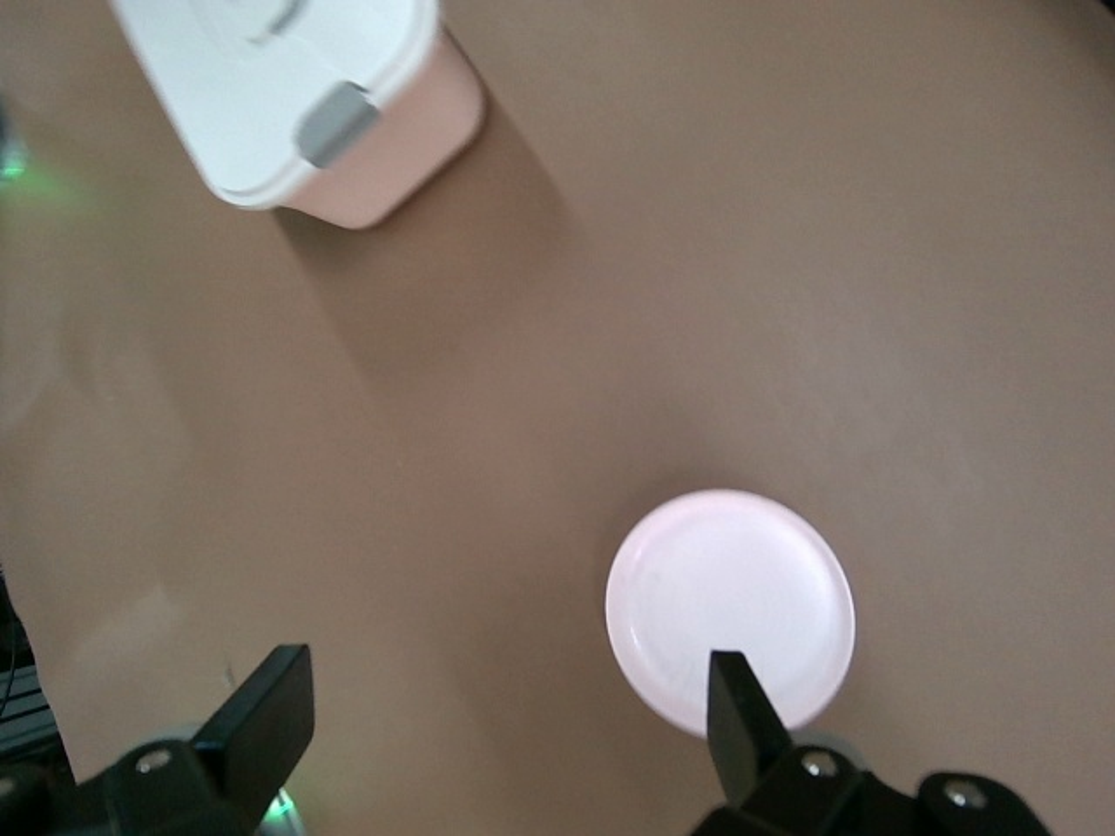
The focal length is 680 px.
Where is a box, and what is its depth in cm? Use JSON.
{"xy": [297, 87], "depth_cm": 50.2}
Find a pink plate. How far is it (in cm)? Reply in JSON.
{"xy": [730, 608], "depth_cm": 51.8}
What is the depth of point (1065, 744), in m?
0.442
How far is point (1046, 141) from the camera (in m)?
0.472
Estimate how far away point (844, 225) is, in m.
0.514
